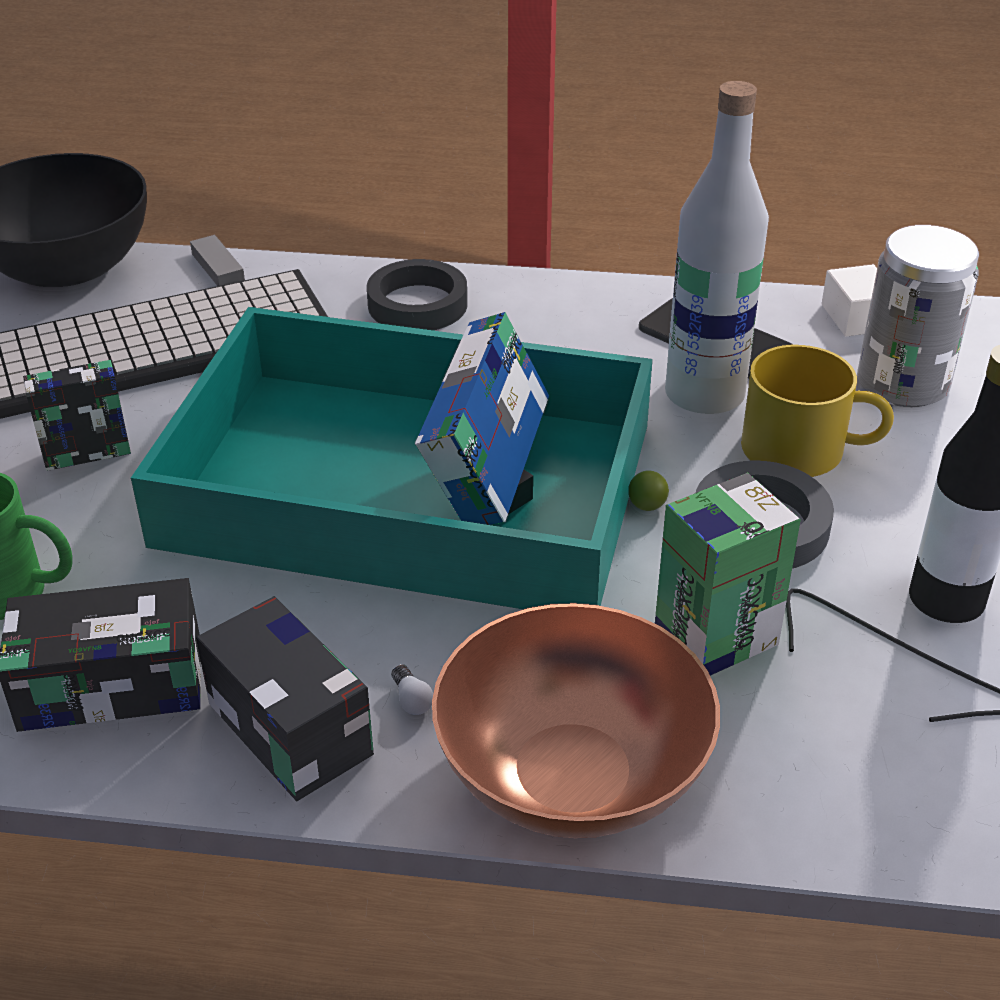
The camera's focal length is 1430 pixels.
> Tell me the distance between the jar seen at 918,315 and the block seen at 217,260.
72cm
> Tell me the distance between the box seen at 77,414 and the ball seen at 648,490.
50cm
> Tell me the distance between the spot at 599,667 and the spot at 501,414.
25cm
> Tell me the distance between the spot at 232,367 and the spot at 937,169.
226cm
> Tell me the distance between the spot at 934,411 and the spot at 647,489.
32cm
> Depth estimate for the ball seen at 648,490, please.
120cm
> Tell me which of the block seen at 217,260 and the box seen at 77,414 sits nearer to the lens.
The box
